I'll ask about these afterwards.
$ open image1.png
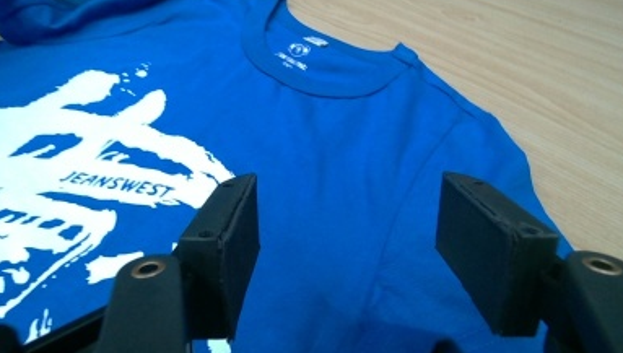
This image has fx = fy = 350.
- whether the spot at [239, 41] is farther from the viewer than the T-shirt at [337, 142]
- yes
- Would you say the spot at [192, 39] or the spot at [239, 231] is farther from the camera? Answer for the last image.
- Out of the spot at [192, 39] and the spot at [239, 231], the one further from the camera is the spot at [192, 39].
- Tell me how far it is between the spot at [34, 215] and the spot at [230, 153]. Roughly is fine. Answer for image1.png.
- The spot at [34, 215] and the spot at [230, 153] sit about 0.09 metres from each other.
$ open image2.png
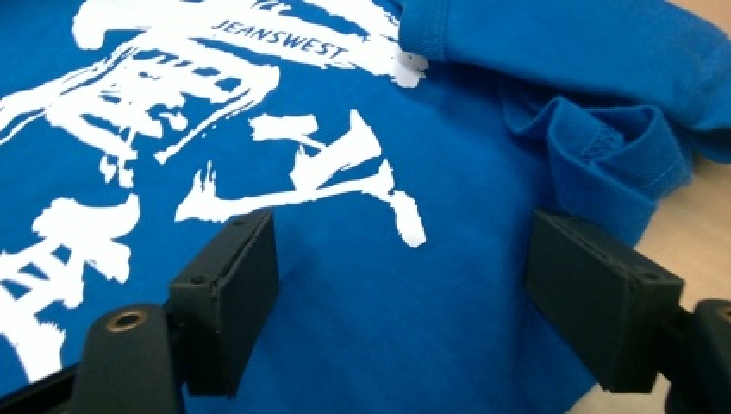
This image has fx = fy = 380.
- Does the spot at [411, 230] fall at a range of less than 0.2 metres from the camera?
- yes
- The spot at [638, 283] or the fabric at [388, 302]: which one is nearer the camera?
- Between the spot at [638, 283] and the fabric at [388, 302], the one more in the foreground is the spot at [638, 283].
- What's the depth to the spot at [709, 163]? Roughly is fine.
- From where the picture was taken, the spot at [709, 163] is about 0.13 metres away.
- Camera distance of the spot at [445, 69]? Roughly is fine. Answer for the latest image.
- The z-distance from the camera to the spot at [445, 69] is 0.14 metres.
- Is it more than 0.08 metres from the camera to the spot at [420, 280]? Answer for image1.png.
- yes
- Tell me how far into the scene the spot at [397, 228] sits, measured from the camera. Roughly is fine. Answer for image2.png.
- The camera is separated from the spot at [397, 228] by 0.10 metres.
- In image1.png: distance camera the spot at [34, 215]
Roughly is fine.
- The spot at [34, 215] sits 0.16 metres from the camera.
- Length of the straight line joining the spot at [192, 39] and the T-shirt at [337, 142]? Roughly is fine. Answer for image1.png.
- In the real scene, the spot at [192, 39] and the T-shirt at [337, 142] are separated by 0.14 metres, point to point.
